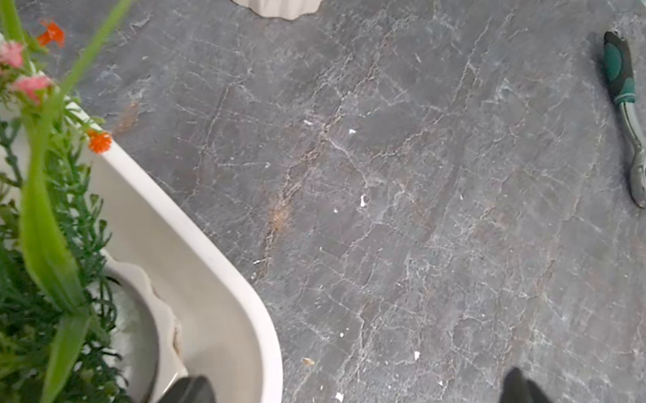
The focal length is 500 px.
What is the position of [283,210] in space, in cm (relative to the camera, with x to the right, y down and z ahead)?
(-2.2, 0.6, 29.5)

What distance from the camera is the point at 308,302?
283 mm

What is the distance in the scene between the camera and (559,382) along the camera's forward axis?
30.2cm

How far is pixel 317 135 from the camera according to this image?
32.0 centimetres

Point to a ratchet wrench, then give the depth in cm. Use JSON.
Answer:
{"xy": [632, 120], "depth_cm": 40.3}

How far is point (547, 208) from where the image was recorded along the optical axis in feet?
1.177

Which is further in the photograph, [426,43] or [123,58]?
[426,43]

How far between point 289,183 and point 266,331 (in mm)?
125

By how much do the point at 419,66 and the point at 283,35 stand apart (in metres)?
0.100

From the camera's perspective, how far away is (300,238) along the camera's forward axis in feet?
0.963

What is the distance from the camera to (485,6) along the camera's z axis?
41.5 centimetres

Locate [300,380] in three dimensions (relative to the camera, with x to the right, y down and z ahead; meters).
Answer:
(-0.012, 0.091, 0.262)

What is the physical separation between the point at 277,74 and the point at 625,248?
281mm

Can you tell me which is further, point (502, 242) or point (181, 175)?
point (502, 242)

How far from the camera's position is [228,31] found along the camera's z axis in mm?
329

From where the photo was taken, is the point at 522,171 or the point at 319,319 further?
the point at 522,171

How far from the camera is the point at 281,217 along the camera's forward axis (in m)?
0.293

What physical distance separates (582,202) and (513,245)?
76mm
